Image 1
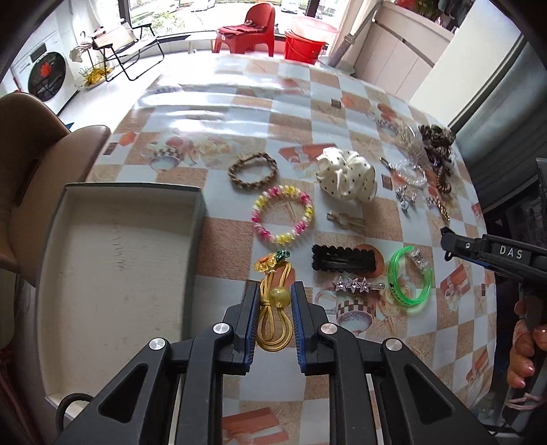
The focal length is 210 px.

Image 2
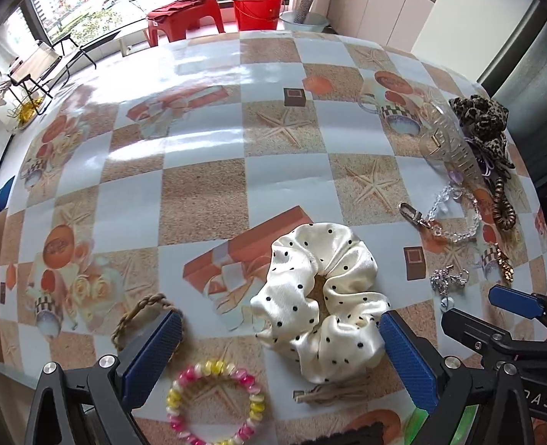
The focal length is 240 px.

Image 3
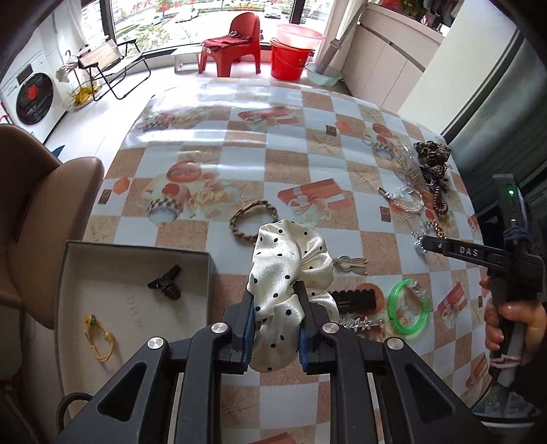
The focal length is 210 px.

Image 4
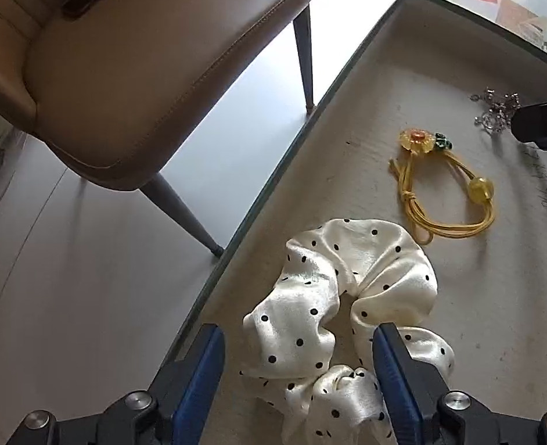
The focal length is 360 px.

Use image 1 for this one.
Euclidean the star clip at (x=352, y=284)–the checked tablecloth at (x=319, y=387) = 12cm
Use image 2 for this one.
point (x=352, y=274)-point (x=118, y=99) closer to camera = point (x=352, y=274)
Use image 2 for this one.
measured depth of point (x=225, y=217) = 16cm
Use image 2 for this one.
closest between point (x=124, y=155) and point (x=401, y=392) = point (x=401, y=392)
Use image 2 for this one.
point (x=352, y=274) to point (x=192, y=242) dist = 11cm
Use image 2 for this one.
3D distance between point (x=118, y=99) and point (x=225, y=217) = 21cm
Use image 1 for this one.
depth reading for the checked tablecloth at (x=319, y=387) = 18cm
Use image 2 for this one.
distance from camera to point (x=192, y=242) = 16cm
